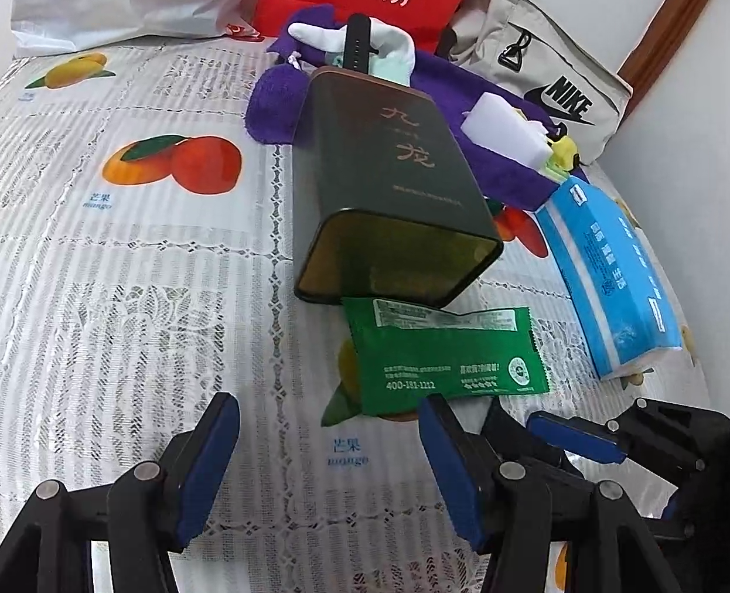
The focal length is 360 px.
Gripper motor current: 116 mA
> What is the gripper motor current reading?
The gripper motor current is 116 mA.
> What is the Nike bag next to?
The purple towel
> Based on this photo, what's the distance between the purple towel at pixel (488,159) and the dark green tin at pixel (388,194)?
About 0.159 m.
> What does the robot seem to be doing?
It seems to be getting ready to pick something up from the table.
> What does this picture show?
Open robot gripper jaws are over a table with a fruit-patterned cloth, holding a dark tin, a green packet, a blue pack, a purple towel and some bags.
